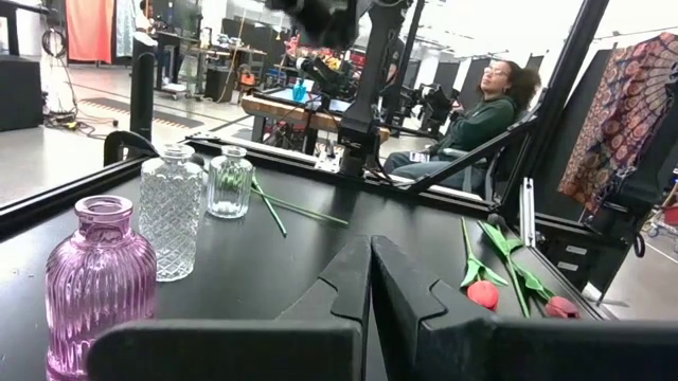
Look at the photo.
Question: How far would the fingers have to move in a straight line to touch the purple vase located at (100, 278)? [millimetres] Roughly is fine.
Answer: 190 mm

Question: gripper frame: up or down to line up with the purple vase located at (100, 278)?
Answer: down

